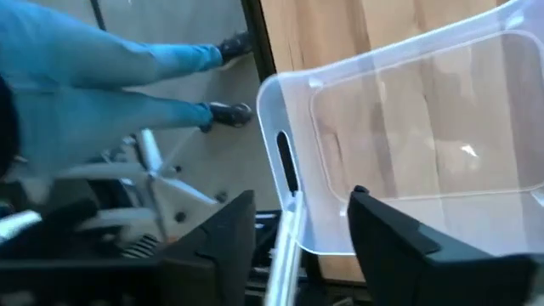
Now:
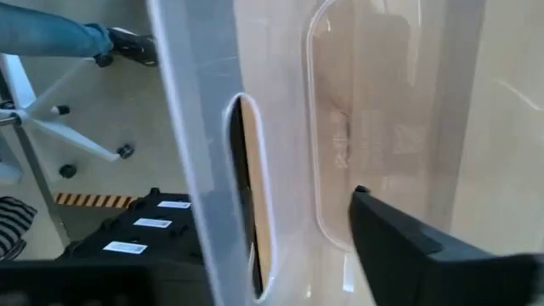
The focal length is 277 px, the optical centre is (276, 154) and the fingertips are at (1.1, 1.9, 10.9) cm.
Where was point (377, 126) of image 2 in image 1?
[352, 138]
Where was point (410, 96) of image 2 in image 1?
[365, 127]
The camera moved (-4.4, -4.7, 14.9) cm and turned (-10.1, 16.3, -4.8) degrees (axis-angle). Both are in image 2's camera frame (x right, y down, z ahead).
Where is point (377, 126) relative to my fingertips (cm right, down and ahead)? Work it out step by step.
Match in image 1: (352, 138)
Lens distortion: small
Without the rotation = (352, 138) rotated by (10.1, -16.3, 4.8) degrees = (275, 92)
Disparity in x = 275 − 377 = -102 px
Pixels from centre = 275 − 276 = -1 px
Depth = (focal length × move right − pixels from centre × move ahead) / disparity = (277 × (-4.4) − (-1) × 14.9) / (-102) = (-1218.8 − (-14.9)) / (-102) = -1203.9 / (-102) = 11.8 cm
Right of the camera = (x − centre x) × depth / focal length = (377 − 276) × 11.8 / 277 = 4.3 cm
Down from the camera = (y − centre y) × depth / focal length = (126 − 154) × 11.8 / 277 = -1.2 cm
Offset = (right, down, depth) − fingertips = (4.3, -1.2, 11.8) − (1.1, 1.9, 10.9) = (3.2, -3.1, 0.9) cm
Between the fingers? no
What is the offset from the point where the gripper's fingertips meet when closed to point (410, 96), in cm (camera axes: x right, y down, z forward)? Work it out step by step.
Match in image 1: (365, 127)
Lens distortion: small
Without the rotation = (365, 127) rotated by (10.1, -16.3, 4.8) degrees = (289, 83)
Disparity in x = 289 − 410 = -121 px
Pixels from centre = 289 − 276 = 13 px
Depth = (focal length × move right − pixels from centre × move ahead) / disparity = (277 × (-4.4) − 13 × 14.9) / (-121) = (-1218.8 − 193.7) / (-121) = -1412.5 / (-121) = 11.7 cm
Right of the camera = (x − centre x) × depth / focal length = (410 − 276) × 11.7 / 277 = 5.7 cm
Down from the camera = (y − centre y) × depth / focal length = (96 − 154) × 11.7 / 277 = -2.4 cm
Offset = (right, down, depth) − fingertips = (5.7, -2.4, 11.7) − (1.1, 1.9, 10.9) = (4.6, -4.3, 0.8) cm
Between the fingers? no
